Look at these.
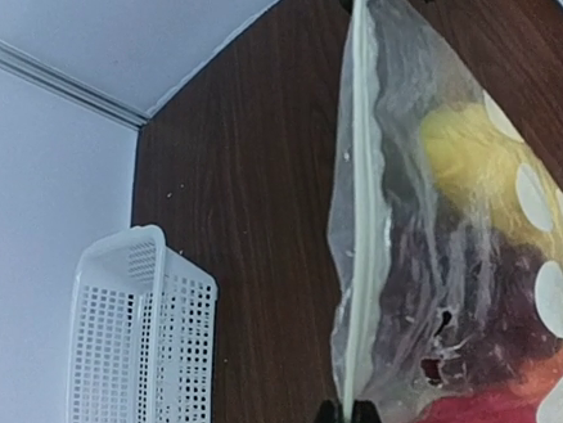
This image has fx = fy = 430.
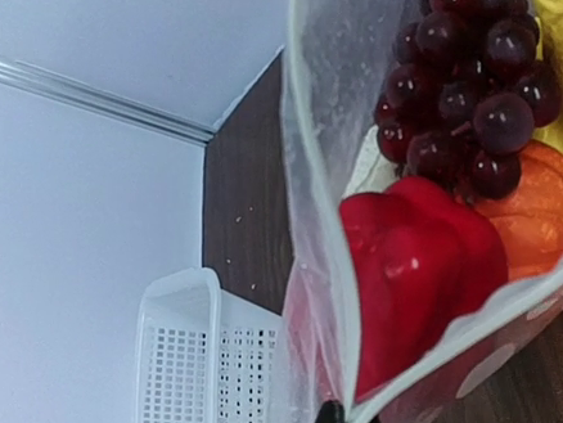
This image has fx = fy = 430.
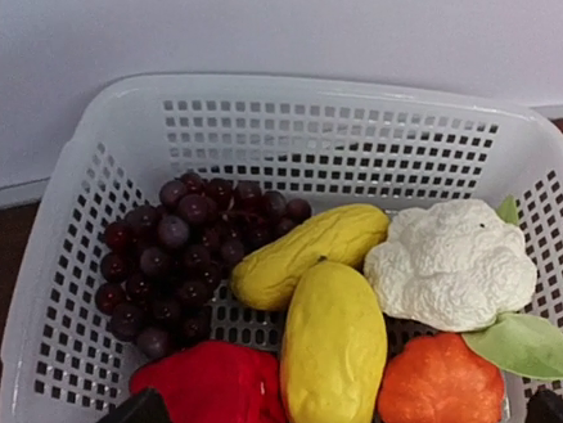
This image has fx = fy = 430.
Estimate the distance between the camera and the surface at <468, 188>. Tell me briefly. The surface at <468, 188> is at a depth of 332 millimeters.
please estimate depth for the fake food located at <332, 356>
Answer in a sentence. The z-distance from the camera to the fake food located at <332, 356> is 226 millimeters.
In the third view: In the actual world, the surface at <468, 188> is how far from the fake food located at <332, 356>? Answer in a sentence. A string stretched from the surface at <468, 188> to the fake food located at <332, 356> would measure 193 millimeters.
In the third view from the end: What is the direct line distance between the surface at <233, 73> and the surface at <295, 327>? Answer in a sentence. Measured point to point, the surface at <233, 73> and the surface at <295, 327> are 403 millimeters apart.
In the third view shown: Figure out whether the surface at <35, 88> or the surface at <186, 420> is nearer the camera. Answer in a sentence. Between the surface at <186, 420> and the surface at <35, 88>, the one more in the foreground is the surface at <186, 420>.
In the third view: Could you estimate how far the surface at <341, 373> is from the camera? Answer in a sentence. The camera sees the surface at <341, 373> at a depth of 222 millimeters.
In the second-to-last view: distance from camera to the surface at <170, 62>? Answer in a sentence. The surface at <170, 62> has a depth from the camera of 694 millimeters.
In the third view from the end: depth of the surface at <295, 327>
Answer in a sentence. The distance from the camera to the surface at <295, 327> is 410 millimeters.
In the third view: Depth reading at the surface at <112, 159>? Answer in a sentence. The surface at <112, 159> appears at a camera distance of 286 millimeters.
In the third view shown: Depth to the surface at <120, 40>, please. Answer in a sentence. Measured from the camera, the surface at <120, 40> is 288 millimeters away.
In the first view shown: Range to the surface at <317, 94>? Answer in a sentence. In camera coordinates, the surface at <317, 94> has a depth of 484 millimeters.
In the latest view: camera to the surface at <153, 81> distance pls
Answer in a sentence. Seen from the camera, the surface at <153, 81> lies at a depth of 286 millimeters.
